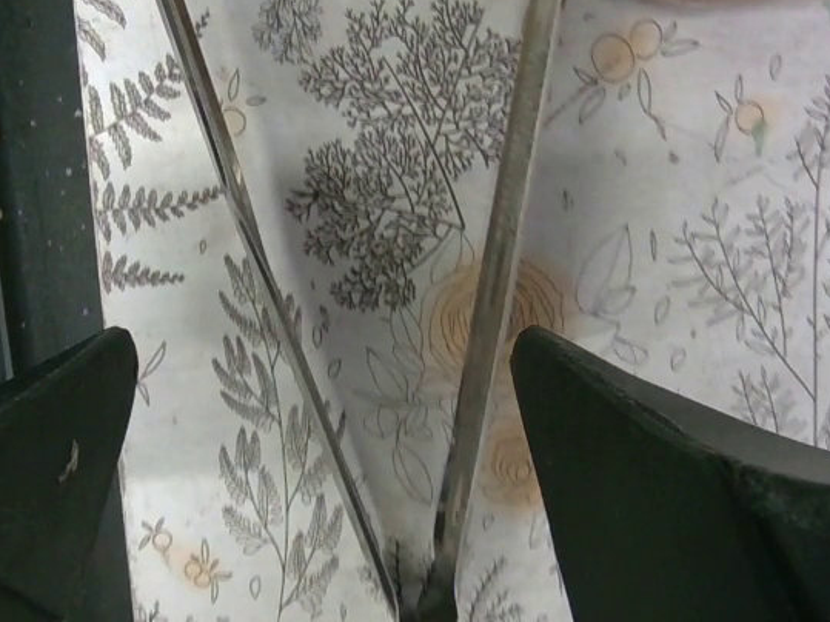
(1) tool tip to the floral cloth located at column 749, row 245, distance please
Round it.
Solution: The fingertips are 13 centimetres from the floral cloth located at column 749, row 245.
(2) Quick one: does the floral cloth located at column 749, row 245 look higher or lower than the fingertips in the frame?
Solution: In the frame, the floral cloth located at column 749, row 245 appears higher than the fingertips.
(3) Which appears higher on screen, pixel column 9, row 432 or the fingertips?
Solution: In the photo, the fingertips appear higher than pixel column 9, row 432.
